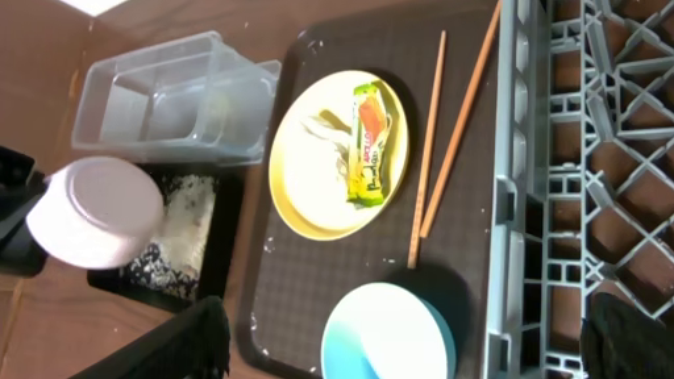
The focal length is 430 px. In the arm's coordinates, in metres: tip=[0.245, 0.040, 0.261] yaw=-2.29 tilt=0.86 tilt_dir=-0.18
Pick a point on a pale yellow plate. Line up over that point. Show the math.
Pale yellow plate: at (316, 211)
Where the gripper would land: (584, 311)
Gap right in the image: about -0.263 m
Gap up in the image: about 0.100 m
Image right, in the arm's axes = (cos(yaw), sin(yaw)) = (cos(-2.29), sin(-2.29)) = (-0.659, -0.752)
Image up, in the arm's axes = (-sin(yaw), cos(yaw)) = (0.752, -0.659)
Move = gap right * image right + gap up * image up = -0.263 * (-0.659, -0.752) + 0.100 * (0.752, -0.659) = (0.249, 0.132) m
New position = tip + move = (0.245, 0.040) + (0.249, 0.132) = (0.494, 0.172) m
Length of the move = sqrt(0.249^2 + 0.132^2) = 0.282 m
Lined up before the move (within 0.02 m)? 0.282 >= 0.02, so no
